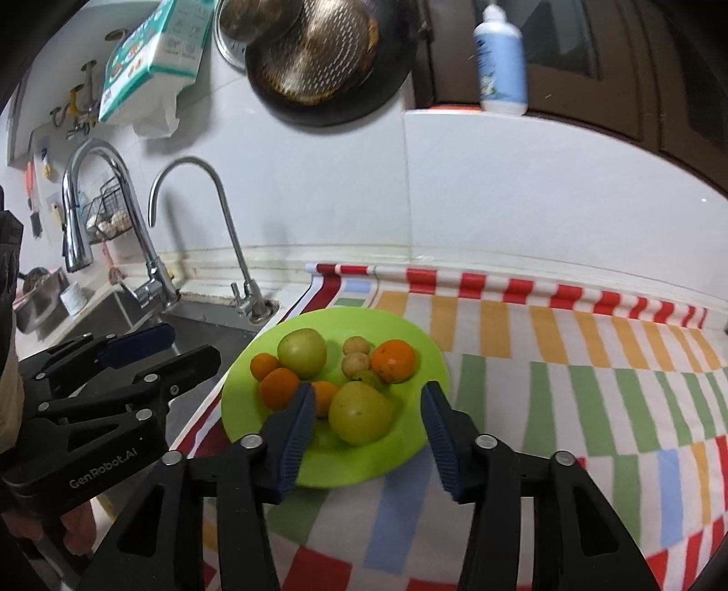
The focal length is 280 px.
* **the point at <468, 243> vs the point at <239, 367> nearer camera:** point at <239, 367>
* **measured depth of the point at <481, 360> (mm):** 280
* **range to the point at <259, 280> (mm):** 483
